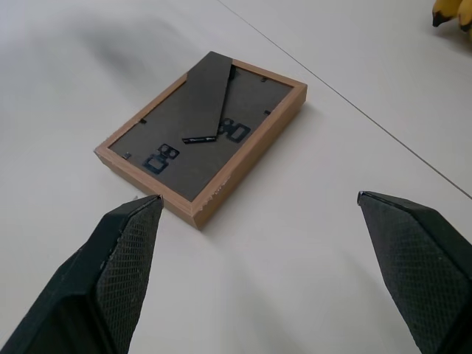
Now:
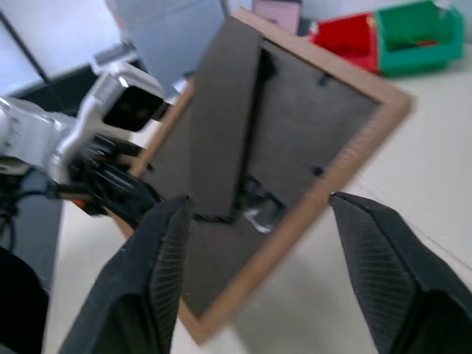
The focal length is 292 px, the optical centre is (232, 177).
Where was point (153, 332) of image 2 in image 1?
on the gripper
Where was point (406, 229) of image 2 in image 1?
on the gripper
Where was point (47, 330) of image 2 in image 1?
out of view
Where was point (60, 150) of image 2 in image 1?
out of view
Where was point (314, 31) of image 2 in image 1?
out of view
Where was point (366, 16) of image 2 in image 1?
out of view
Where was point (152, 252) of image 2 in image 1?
on the gripper
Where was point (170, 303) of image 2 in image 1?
on the gripper
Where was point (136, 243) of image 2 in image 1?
on the gripper
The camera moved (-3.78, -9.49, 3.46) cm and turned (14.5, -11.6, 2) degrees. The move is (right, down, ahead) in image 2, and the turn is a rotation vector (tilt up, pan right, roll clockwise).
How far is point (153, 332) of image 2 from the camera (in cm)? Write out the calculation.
In image 1: it moves with the camera, so can't triangulate
Depth by eye ≈ 6.2 cm
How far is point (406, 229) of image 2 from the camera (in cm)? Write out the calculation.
In image 1: it moves with the camera, so can't triangulate
Depth by eye ≈ 7.0 cm
